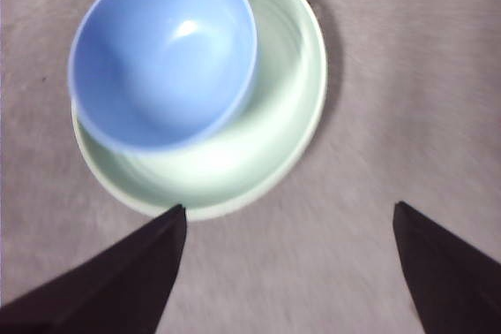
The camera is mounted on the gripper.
For the fingertips to be even with the blue bowl at <163, 52>, the arm must advance 8.9 in.
In the left-right direction, the blue bowl at <163, 52> is displaced from the claw by 4.1 in to the left.
Measured in the wrist cam image, the blue bowl at <163, 52>'s vertical distance from the end effector's aim line is 0.2 in up.
